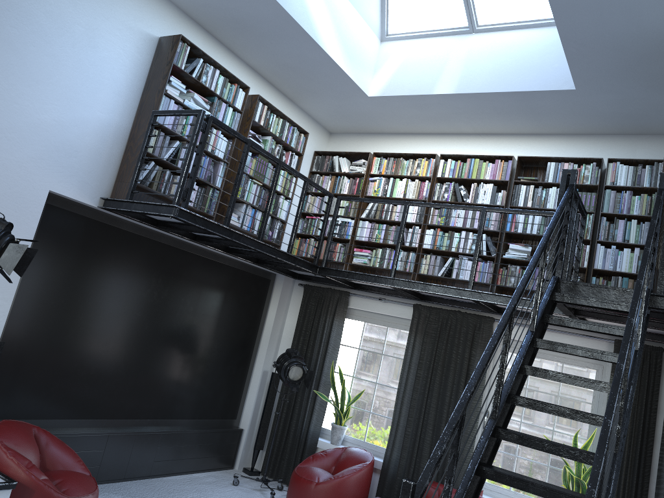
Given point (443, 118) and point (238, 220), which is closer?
point (238, 220)

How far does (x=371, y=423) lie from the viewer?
6.71m

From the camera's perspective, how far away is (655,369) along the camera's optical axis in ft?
17.3

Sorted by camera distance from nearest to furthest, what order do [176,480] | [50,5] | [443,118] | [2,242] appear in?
1. [2,242]
2. [50,5]
3. [176,480]
4. [443,118]

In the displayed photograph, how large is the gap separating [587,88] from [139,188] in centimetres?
422

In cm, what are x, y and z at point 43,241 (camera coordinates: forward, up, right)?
(477, -13, -240)

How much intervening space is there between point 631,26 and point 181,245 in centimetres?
454

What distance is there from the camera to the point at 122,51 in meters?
5.10

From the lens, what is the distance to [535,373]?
3.27 m

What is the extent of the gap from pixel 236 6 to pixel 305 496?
4749mm

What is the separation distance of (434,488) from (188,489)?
8.10 ft

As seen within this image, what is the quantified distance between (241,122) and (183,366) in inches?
107

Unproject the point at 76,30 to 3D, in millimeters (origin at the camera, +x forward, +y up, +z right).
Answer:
(4717, 1602, -2100)

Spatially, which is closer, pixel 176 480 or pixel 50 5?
pixel 50 5

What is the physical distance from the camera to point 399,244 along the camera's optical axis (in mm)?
5976

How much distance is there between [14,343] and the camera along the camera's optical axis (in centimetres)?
464

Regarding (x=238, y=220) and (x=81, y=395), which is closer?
(x=81, y=395)

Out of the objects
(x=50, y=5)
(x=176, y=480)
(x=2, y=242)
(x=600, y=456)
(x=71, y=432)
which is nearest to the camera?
(x=600, y=456)

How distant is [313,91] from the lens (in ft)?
22.3

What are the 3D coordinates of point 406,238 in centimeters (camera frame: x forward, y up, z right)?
(675, -15, 88)

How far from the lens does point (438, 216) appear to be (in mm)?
6586

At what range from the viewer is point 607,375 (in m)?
5.64

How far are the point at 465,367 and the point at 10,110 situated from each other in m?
4.83
